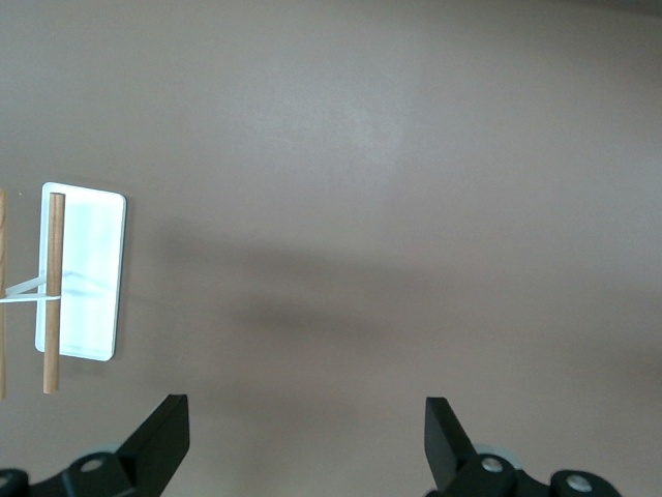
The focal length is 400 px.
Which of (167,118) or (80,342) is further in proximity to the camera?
(80,342)

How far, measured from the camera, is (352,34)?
1.620ft

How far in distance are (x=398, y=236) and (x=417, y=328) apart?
5.38 inches

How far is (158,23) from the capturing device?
48.8 centimetres

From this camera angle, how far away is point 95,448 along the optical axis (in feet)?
1.986

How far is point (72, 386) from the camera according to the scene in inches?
23.00

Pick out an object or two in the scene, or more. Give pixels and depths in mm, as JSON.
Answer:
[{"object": "rod", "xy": [54, 293], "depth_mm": 449}]

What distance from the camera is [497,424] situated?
23.83 inches

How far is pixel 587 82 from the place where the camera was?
0.508 m

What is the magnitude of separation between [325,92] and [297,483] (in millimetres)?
575

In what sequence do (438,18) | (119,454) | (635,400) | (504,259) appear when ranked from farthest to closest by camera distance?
(635,400), (504,259), (438,18), (119,454)

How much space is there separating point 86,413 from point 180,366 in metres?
0.166

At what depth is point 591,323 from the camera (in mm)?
575

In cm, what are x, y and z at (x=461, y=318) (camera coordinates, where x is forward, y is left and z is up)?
(57.1, -18.2, -9.3)

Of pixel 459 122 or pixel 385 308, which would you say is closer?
pixel 459 122

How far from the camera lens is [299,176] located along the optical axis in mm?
528

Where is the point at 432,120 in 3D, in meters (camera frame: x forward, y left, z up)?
(0.516, -0.127, 0.171)

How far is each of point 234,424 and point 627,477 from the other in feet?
2.031
